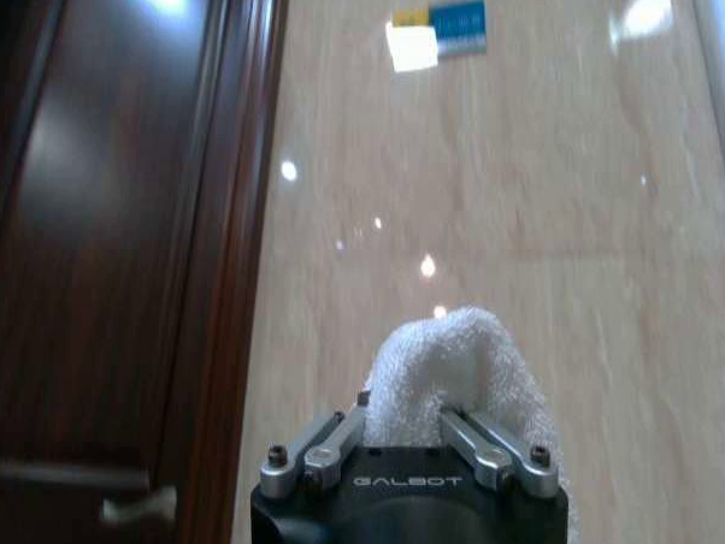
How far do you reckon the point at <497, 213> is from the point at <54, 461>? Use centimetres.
The Euclidean distance from the point at <497, 213> to the point at <54, 461> measures 69.1cm.
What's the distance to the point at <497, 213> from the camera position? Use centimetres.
Relative to the camera, the point at <497, 213> sits at a depth of 43.1cm.
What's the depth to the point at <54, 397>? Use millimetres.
Seen from the camera, the point at <54, 397> lies at a depth of 636mm.
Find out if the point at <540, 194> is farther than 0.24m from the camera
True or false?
True.
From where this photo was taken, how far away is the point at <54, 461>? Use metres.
The camera sees the point at <54, 461> at a depth of 0.606m.
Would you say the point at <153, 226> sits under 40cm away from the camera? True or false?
False.
